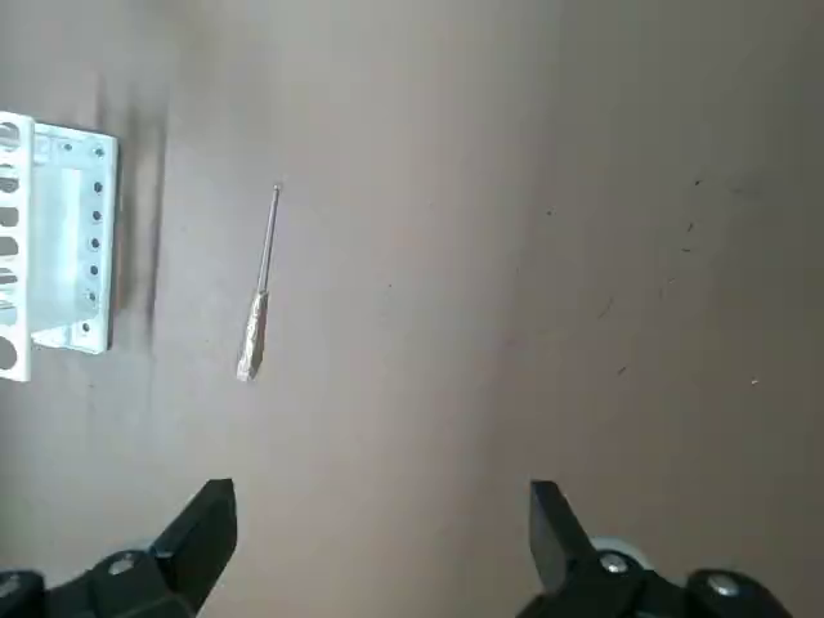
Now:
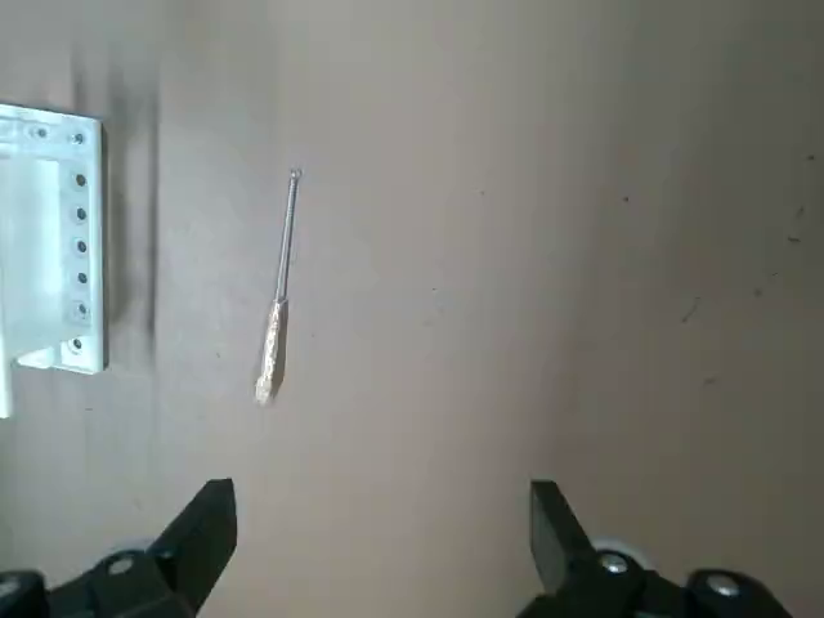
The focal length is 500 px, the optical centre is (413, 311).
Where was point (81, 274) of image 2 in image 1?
[93, 267]
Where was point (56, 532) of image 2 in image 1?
[56, 499]
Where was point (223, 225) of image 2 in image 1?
[216, 228]
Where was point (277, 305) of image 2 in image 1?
[258, 296]
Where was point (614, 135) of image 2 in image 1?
[540, 160]
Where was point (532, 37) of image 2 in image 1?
[473, 80]
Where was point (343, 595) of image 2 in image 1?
[308, 561]
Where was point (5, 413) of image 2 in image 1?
[24, 377]
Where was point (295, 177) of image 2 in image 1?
[277, 188]
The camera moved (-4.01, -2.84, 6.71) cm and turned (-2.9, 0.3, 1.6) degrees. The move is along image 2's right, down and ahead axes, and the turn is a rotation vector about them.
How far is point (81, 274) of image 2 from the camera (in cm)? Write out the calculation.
Same point in image 1: (93, 267)
Lens distortion: small
Without the rotation = (93, 267) rotated by (2.9, -0.3, -1.6) degrees = (86, 250)
Disparity in y = 250 - 274 = -24 px
Pixels from centre = 250 - 311 = -61 px
Depth = (focal length × move down - pixels from centre × move ahead) / disparity = (500 × (-2.84) - (-61) × 6.71) / (-24) = (-1420 - (-409.31)) / (-24) = -1010.69 / (-24) = 42.1 cm
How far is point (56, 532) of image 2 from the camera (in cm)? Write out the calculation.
Same point in image 1: (56, 499)
Lens distortion: small
Without the rotation = (56, 499) rotated by (2.9, -0.3, -1.6) degrees = (63, 481)
Disparity in y = 481 - 532 = -51 px
Pixels from centre = 481 - 311 = 170 px
Depth = (focal length × move down - pixels from centre × move ahead) / disparity = (500 × (-2.84) - 170 × 6.71) / (-51) = (-1420 - 1140.7) / (-51) = -2560.7 / (-51) = 50.2 cm
